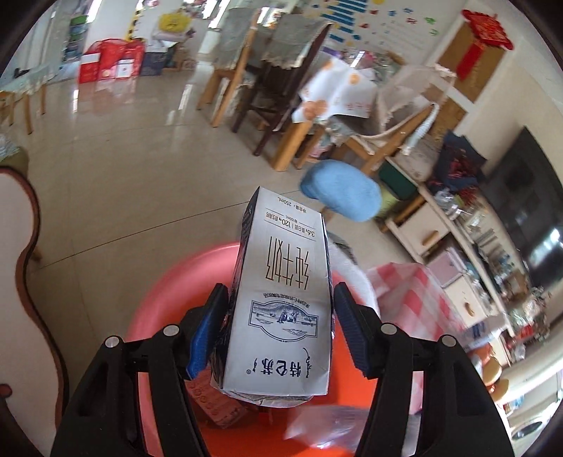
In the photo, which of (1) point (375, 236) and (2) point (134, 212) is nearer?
(2) point (134, 212)

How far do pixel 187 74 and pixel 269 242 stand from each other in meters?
3.164

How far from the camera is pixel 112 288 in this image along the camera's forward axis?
50.1 cm

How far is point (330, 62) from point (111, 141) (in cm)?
125.5

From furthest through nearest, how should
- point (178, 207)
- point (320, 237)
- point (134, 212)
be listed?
point (178, 207), point (134, 212), point (320, 237)

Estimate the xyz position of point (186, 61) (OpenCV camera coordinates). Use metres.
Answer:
(-1.360, -2.407, 2.095)

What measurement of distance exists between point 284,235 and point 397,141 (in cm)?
121.1

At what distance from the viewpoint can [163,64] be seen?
1710 millimetres

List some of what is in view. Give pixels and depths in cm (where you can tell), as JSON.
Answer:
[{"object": "brownish pack", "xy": [214, 403]}, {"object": "milk carton", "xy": [281, 298], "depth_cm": 10.5}]

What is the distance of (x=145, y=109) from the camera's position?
3.948 ft

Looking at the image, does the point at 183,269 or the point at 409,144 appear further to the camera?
the point at 409,144

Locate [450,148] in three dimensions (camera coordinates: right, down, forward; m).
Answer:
(1.097, -0.550, 1.019)

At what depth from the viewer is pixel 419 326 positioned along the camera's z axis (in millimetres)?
302

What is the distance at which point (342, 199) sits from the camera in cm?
56.0

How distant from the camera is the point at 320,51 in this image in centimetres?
80.7

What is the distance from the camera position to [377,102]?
0.931 meters

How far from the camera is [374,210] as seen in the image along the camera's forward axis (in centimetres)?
61.7

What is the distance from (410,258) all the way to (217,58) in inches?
78.95
